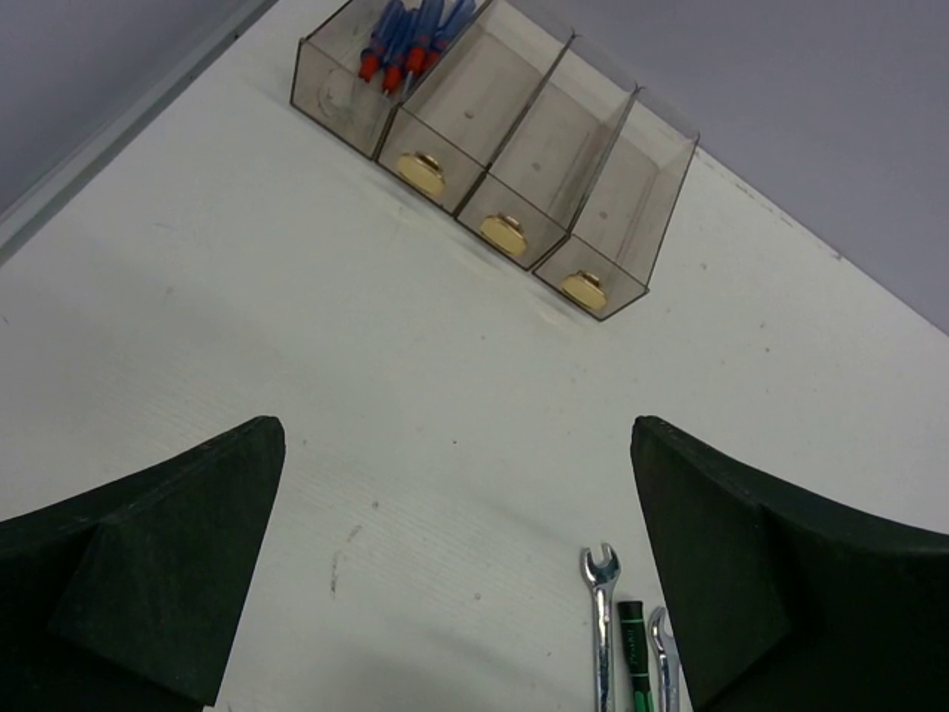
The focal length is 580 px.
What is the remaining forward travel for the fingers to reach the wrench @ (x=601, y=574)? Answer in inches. 2.6 inches.
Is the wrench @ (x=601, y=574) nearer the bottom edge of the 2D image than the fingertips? Yes.
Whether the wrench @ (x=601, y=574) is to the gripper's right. Yes.
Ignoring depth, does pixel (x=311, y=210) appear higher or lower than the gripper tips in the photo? Higher.
